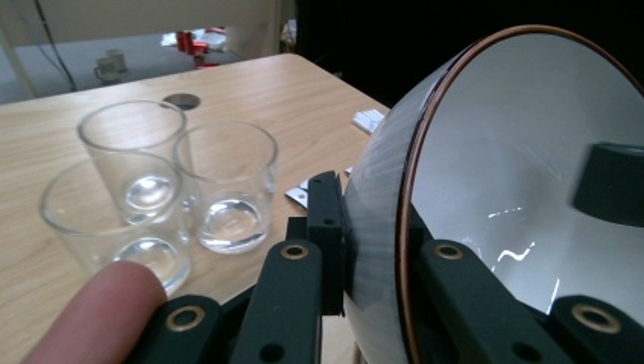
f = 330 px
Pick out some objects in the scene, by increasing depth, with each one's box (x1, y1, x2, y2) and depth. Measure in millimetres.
clear drinking glass: [39, 152, 191, 294]; 236 mm
clear drinking glass: [173, 120, 278, 253]; 291 mm

